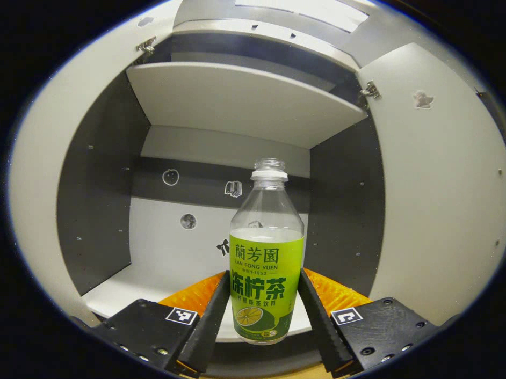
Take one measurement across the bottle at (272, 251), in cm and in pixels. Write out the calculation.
True span ≈ 5.3 cm
Edges: (229, 250), (302, 252)
Span in pixels = √((302 − 229)² + (252 − 250)²) = 73 px
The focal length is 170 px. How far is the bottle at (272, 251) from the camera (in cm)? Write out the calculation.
Depth = focal length × true span / span in pixels = 170 × 5.3 / 73 = 12.3 cm
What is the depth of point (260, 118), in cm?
34.6
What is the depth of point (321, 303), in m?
0.081
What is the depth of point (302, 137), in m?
0.417
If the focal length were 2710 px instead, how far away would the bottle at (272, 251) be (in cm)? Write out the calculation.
Depth = focal length × true span / span in pixels = 2710 × 5.3 / 73 = 196.8 cm
